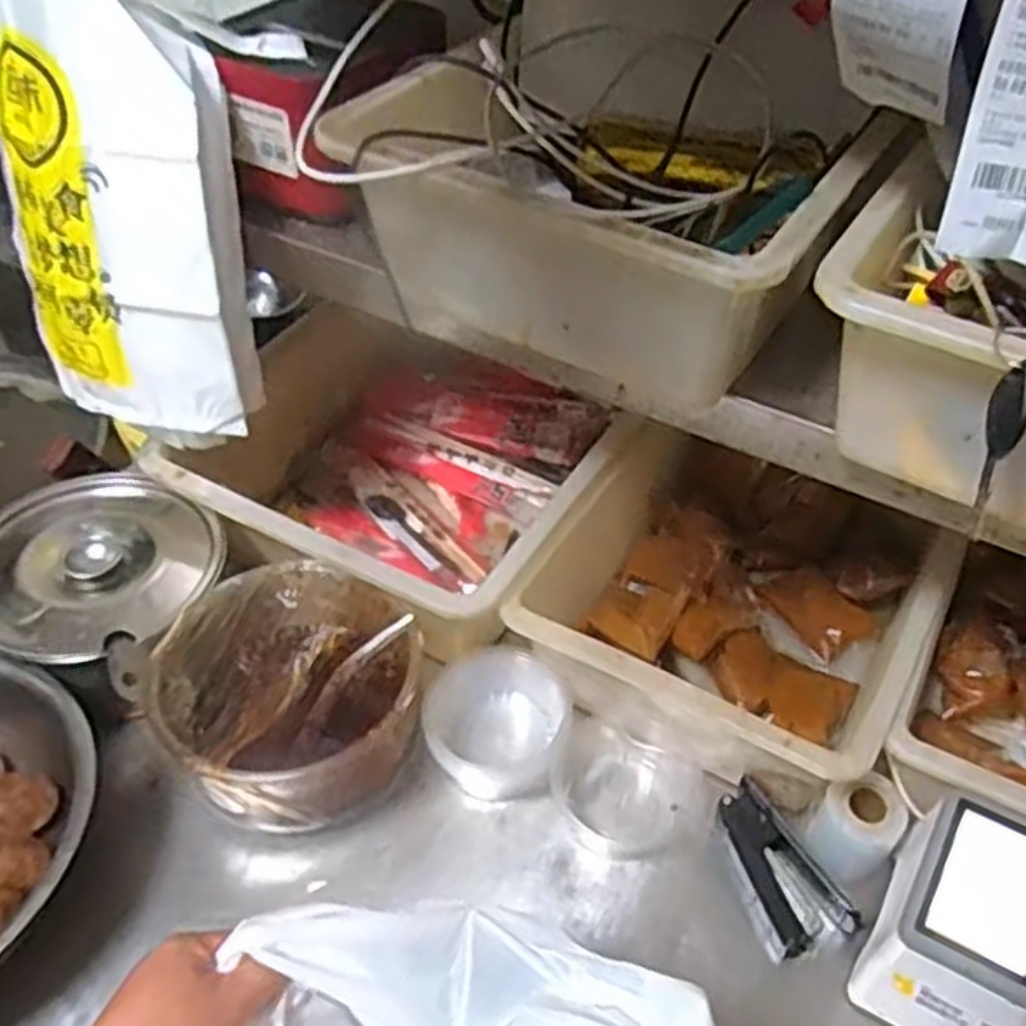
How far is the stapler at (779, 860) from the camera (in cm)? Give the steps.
Opposite edges: (726, 794), (844, 938)
Physical size ≈ 12.6 cm
Size in pixels = √((844 − 726)² + (938 − 794)²) = 186 px
Focal length ≈ 960 px
Distance = focal length × physical size ÷ size in pixels = 960 × 12.6 ÷ 186 = 65.0 cm
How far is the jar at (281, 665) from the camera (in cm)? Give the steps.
Opposite edges: (138, 702), (420, 702)
Physical size ≈ 20.1 cm
Size in pixels = 420 − 138 = 282 px
Distance = focal length × physical size ÷ size in pixels = 960 × 20.1 ÷ 282 = 68.4 cm
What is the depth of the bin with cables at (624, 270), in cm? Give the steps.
Opposite edges: (315, 128), (872, 189)
Physical size ≈ 35.2 cm
Size in pixels = √((872 − 315)² + (189 − 128)²) = 560 px
Distance = focal length × physical size ÷ size in pixels = 960 × 35.2 ÷ 560 = 60.3 cm
